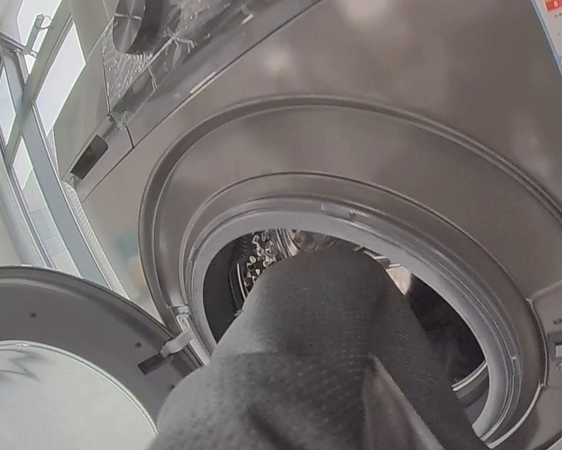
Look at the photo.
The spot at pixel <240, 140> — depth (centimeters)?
around 21.5 centimeters
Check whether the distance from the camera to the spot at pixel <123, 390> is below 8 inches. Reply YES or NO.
NO
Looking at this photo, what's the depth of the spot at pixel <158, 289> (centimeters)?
around 38.6 centimeters
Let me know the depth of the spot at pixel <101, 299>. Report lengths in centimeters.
around 34.8 centimeters
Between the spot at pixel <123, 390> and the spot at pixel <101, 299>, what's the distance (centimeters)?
around 11.4 centimeters
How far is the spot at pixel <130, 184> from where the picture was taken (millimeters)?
around 310 millimeters
